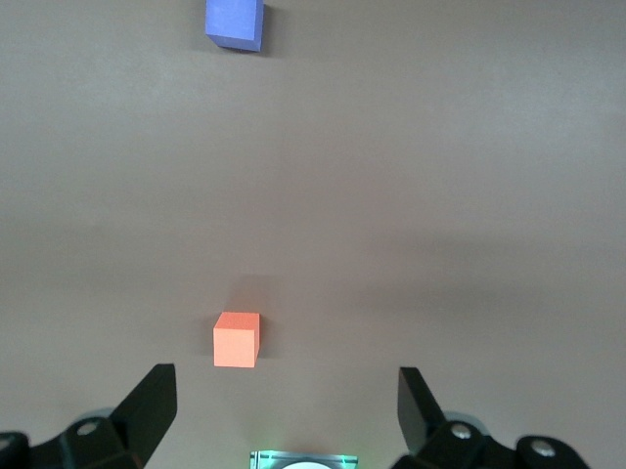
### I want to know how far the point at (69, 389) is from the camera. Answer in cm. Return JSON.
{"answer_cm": 64.4}

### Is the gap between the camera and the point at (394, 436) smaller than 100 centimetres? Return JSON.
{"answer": true}

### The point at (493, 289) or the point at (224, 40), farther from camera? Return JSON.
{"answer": "point at (493, 289)"}

